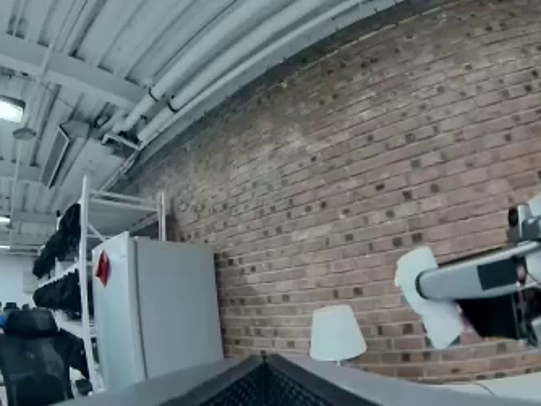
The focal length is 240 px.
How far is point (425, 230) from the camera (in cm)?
82.5
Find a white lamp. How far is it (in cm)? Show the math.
Location: (337, 334)
Edge pixels: (311, 333), (362, 333)
Size in pixels = 362 − 311 = 51 px
Physical size ≈ 18.2 cm
Depth = focal length × physical size / size in pixels = 240 × 18.2 / 51 = 85.6 cm
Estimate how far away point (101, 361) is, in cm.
115.3
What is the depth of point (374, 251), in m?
0.94
